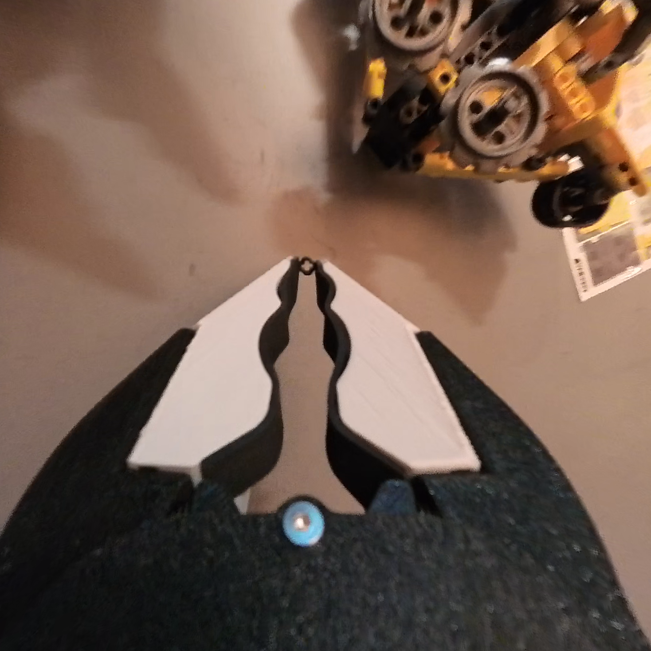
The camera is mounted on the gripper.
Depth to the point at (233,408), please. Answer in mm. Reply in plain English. About 75 mm.
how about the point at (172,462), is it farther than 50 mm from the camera Yes.
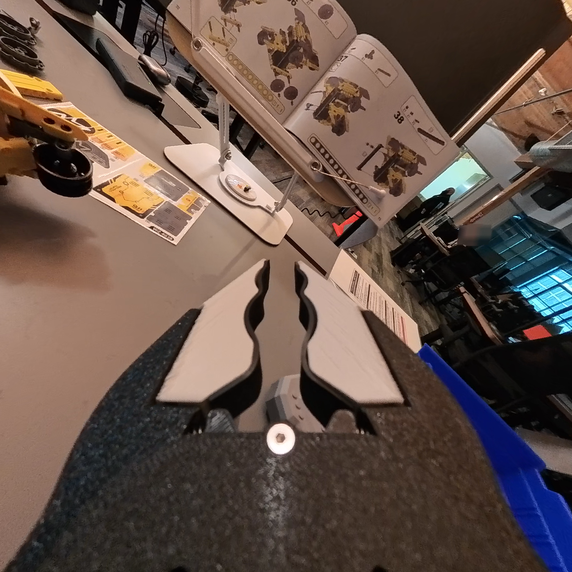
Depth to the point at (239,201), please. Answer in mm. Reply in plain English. About 413 mm.
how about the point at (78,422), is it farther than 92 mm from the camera Yes.
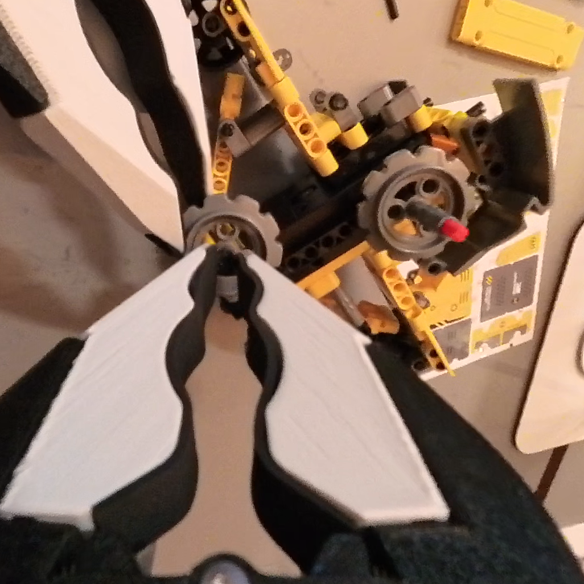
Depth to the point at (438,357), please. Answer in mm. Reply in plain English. About 223 mm.
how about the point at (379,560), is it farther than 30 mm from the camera Yes.
